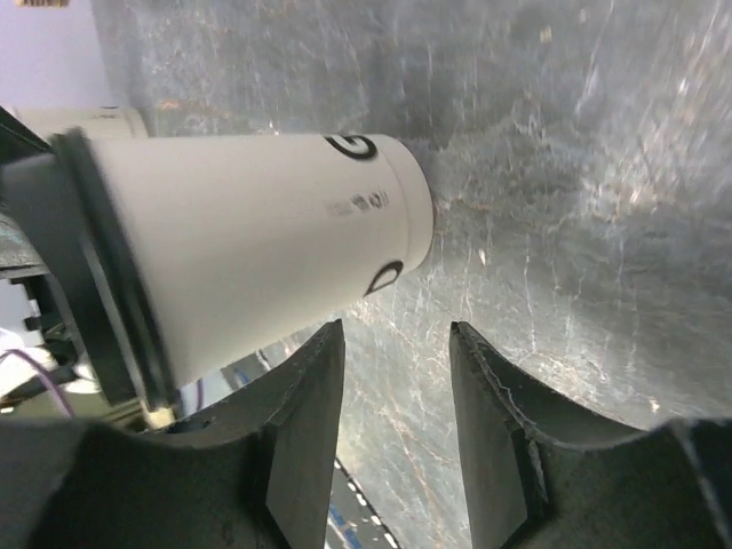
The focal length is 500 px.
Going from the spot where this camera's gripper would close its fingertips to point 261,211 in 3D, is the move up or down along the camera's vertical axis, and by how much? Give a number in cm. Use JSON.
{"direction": "up", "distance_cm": 3.6}

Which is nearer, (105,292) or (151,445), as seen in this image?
(151,445)

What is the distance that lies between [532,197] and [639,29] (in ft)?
0.176

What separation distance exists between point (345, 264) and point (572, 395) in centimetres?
8.8

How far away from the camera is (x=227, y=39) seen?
0.308m

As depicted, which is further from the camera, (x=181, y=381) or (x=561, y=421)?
(x=181, y=381)

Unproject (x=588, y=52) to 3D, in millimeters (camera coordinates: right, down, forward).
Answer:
(58, -58, 124)

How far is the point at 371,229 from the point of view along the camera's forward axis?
0.173 meters

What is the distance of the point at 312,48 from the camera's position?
9.10 inches

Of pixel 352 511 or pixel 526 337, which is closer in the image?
pixel 526 337

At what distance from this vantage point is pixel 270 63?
0.888 feet

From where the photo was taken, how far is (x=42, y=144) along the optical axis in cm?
21.5

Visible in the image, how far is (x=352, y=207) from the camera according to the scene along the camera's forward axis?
0.168 meters

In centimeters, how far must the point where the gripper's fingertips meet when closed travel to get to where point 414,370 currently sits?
9.4

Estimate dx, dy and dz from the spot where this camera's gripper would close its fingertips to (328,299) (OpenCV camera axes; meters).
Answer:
(-0.022, -0.009, 0.023)

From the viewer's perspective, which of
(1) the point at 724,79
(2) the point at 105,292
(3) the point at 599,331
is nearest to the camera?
(1) the point at 724,79

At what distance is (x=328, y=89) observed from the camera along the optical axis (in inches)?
9.06

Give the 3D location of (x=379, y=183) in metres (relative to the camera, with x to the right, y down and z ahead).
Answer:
(0.005, -0.033, 0.177)

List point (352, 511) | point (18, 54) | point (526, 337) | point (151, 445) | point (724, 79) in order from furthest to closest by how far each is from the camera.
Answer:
1. point (18, 54)
2. point (352, 511)
3. point (526, 337)
4. point (724, 79)
5. point (151, 445)

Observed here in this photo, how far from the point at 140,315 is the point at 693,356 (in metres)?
0.143

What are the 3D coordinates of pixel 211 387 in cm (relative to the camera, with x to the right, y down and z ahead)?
(-19.2, 14.0, 62.9)

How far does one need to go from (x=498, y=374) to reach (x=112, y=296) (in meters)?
0.093

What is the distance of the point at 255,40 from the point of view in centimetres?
27.7

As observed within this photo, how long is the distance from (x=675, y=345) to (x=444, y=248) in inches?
3.56

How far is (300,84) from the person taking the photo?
0.818 ft

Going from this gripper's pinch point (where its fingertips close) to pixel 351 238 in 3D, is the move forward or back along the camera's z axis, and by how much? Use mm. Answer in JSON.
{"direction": "forward", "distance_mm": 18}

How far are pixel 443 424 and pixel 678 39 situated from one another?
0.590 ft
